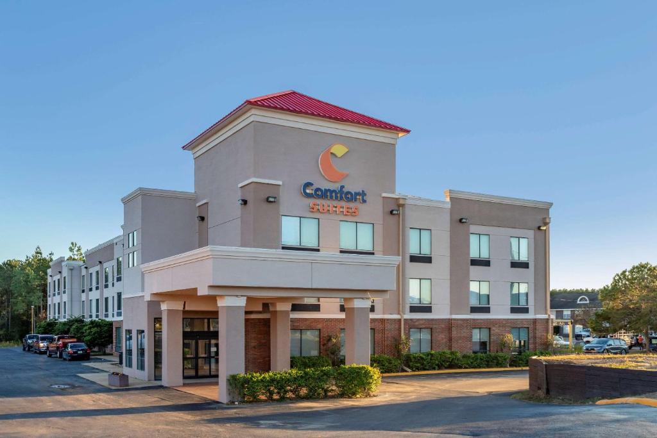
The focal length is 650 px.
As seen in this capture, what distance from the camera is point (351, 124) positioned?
33781 millimetres

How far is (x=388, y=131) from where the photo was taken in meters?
35.2

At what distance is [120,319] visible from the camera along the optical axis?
51.9 m

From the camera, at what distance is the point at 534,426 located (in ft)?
52.0

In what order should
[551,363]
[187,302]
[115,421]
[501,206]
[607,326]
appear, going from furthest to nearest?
[607,326] → [501,206] → [187,302] → [551,363] → [115,421]

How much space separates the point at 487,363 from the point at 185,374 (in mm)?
18080

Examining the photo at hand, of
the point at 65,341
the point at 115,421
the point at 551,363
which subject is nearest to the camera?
the point at 115,421

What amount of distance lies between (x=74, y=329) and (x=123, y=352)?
1154 inches

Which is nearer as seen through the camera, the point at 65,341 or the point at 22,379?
the point at 22,379

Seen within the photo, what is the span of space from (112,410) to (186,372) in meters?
9.18

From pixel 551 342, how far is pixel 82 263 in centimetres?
4938

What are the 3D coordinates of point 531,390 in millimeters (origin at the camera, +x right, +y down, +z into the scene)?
(8010, 6757, 25703)

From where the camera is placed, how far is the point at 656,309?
1922 inches

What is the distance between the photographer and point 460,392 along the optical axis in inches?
1099

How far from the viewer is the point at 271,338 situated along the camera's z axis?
3125 cm

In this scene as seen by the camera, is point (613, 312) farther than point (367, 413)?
Yes

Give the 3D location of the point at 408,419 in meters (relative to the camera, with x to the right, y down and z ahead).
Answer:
(2.40, 6.01, 19.58)

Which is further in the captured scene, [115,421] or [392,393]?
[392,393]

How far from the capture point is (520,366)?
40.2 meters

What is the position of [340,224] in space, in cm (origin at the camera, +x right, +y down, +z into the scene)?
(61, 26, 3344)

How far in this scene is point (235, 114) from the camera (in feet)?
104

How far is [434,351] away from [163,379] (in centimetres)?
1577

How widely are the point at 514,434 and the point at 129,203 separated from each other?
84.4 feet
